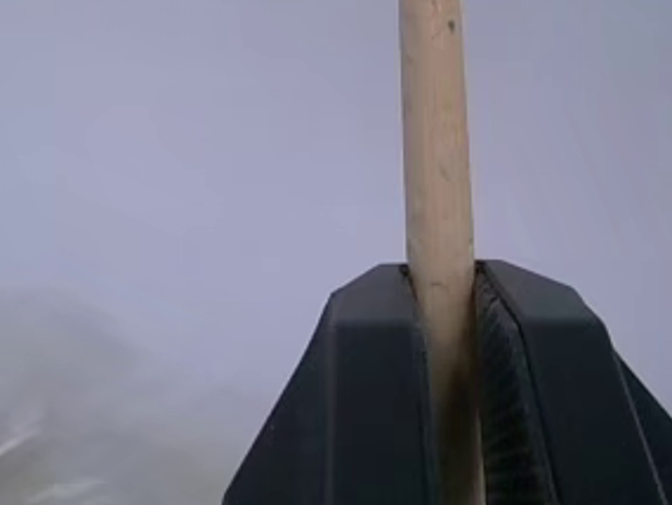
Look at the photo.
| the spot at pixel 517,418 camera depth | 7 centimetres. |
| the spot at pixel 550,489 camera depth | 6 centimetres. |
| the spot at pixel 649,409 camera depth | 7 centimetres. |
